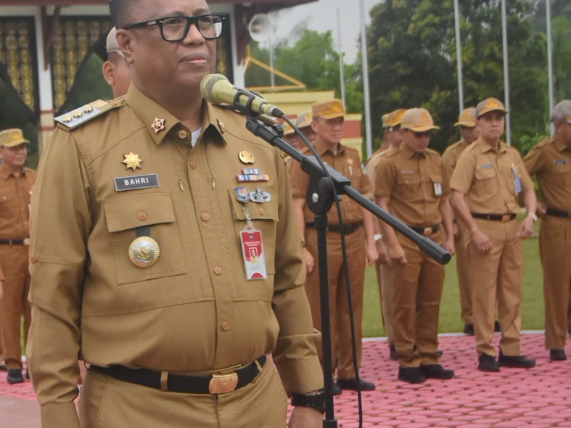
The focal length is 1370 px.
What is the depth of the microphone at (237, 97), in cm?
286.9
